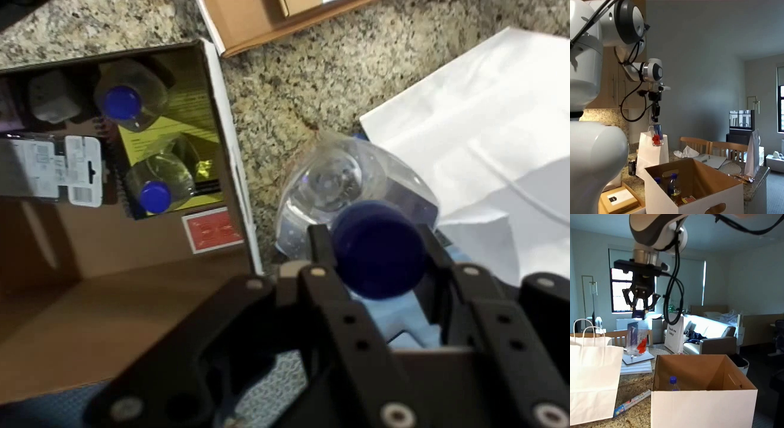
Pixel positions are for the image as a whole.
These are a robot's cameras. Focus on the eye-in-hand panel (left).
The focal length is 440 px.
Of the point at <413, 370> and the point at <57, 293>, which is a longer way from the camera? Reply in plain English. From the camera's viewpoint, the farther of the point at <413, 370> and the point at <57, 293> is the point at <57, 293>.
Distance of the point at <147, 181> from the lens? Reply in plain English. Relative to the camera, the point at <147, 181> sits at a depth of 47.5 centimeters.
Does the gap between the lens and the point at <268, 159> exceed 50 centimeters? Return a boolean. True
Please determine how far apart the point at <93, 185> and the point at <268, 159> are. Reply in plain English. The segment joining the point at <93, 185> and the point at <268, 159> has a length of 25.0 centimeters.
